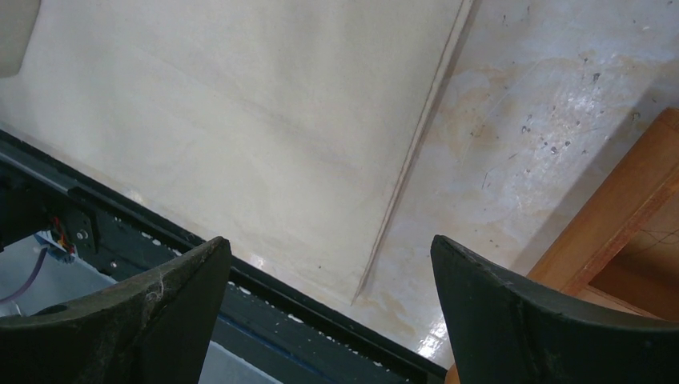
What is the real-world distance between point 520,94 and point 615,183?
7.0cm

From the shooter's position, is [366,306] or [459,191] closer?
[459,191]

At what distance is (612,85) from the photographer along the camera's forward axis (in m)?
0.179

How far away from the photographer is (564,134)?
0.197m

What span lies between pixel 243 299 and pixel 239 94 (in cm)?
23.0

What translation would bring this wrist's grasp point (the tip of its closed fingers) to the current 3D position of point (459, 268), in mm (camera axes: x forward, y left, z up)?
(-32, -44, -5)

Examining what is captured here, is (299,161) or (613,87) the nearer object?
(613,87)

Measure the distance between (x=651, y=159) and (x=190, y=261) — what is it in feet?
0.685

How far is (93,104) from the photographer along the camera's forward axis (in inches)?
13.44

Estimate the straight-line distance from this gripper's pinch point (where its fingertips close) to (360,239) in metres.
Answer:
0.137

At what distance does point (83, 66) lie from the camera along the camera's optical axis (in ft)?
1.063

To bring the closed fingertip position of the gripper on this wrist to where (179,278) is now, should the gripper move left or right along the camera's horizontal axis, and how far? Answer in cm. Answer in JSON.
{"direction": "left", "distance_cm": 4.2}

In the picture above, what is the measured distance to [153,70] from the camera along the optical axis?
29.3 centimetres

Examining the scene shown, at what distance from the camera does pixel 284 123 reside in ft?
0.866

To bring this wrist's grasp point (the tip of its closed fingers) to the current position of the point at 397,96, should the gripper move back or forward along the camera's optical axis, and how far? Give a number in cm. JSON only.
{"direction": "forward", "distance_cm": 7.4}

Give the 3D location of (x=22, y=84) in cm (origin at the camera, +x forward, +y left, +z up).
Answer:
(37.4, 34.6, 12.0)

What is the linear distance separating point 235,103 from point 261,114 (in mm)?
25

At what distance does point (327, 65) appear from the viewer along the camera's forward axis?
9.12 inches

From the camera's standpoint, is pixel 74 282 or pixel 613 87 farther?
pixel 74 282

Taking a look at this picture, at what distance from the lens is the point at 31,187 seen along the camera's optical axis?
1.474 feet

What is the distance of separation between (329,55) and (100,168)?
0.310 m

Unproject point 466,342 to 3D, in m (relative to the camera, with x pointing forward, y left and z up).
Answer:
(0.111, -0.041, -0.048)

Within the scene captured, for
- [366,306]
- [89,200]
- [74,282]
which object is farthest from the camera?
[74,282]

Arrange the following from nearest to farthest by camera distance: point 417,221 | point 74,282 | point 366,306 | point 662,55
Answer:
1. point 662,55
2. point 417,221
3. point 366,306
4. point 74,282

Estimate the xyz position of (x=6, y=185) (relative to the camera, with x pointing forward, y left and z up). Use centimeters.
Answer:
(46.3, 45.1, 1.2)

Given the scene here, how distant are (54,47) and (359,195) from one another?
1.074 feet

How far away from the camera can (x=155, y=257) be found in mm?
416
